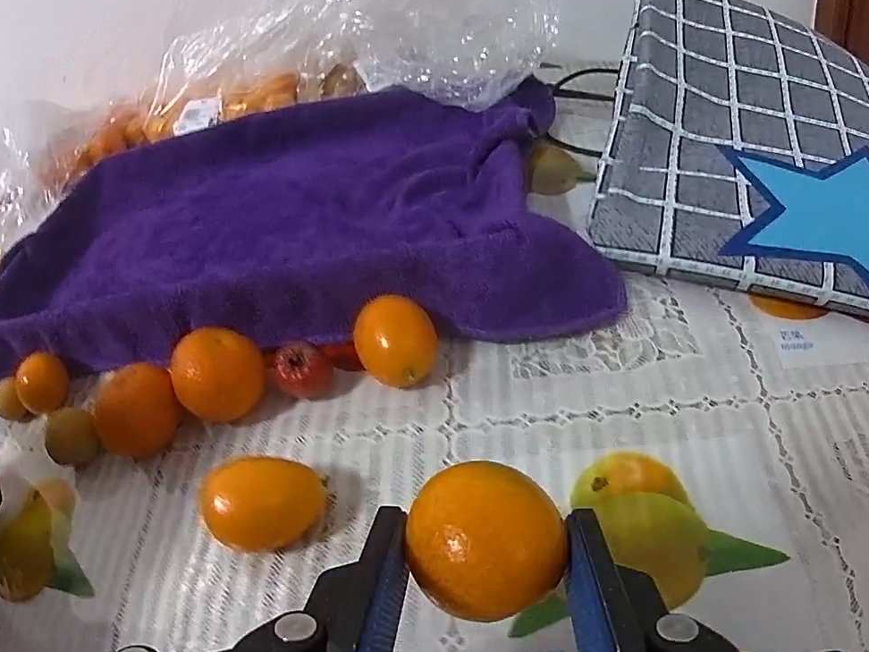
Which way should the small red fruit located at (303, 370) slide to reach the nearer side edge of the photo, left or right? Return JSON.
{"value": "left"}
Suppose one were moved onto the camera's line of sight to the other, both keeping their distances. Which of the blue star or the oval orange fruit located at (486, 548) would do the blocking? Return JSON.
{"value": "the oval orange fruit"}
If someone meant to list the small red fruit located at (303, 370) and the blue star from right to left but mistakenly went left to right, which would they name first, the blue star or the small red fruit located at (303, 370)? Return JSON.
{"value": "the small red fruit"}
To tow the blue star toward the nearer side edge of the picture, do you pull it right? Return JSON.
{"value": "yes"}
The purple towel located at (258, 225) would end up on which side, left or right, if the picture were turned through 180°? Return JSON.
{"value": "right"}
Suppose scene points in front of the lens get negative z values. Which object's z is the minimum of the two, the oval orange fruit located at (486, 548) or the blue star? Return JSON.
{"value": "the blue star"}
